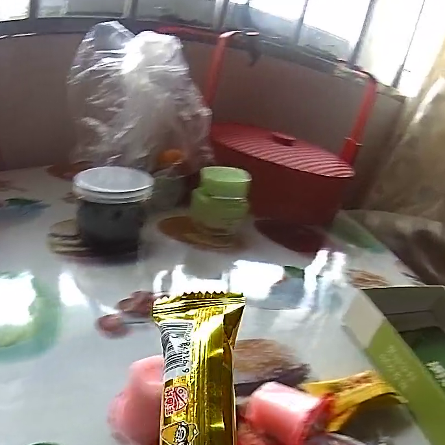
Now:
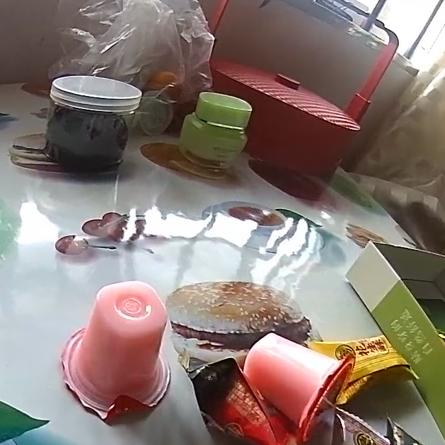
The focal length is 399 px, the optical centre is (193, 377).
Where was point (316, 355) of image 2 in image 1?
[303, 395]
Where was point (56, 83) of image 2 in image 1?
[79, 178]
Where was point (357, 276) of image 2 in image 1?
[351, 319]
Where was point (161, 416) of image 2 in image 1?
out of view
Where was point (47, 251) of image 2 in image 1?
[91, 328]
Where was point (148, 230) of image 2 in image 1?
hidden
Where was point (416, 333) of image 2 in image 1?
[401, 364]
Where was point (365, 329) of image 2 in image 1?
[359, 365]
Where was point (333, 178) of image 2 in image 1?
[334, 224]
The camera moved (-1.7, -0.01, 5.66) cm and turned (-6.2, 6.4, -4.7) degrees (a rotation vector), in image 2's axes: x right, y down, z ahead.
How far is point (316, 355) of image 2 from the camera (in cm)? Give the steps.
Same point in image 1: (303, 395)
Lens distortion: small
Without the rotation = (303, 395) rotated by (6.2, -6.4, 4.7) degrees = (256, 359)
Disparity in x = 256 - 316 = -60 px
Pixels from centre = 256 - 193 = 63 px
Depth = (focal length * move right - pixels from centre * move ahead) / disparity = (399 * (-1.7) - 63 * 5.66) / (-60) = (-678.3 - 356.58) / (-60) = -1034.88 / (-60) = 17.2 cm
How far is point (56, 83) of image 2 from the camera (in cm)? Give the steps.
Same point in image 1: (79, 178)
Lens distortion: too large to triangulate
Estimated depth: about 22.1 cm
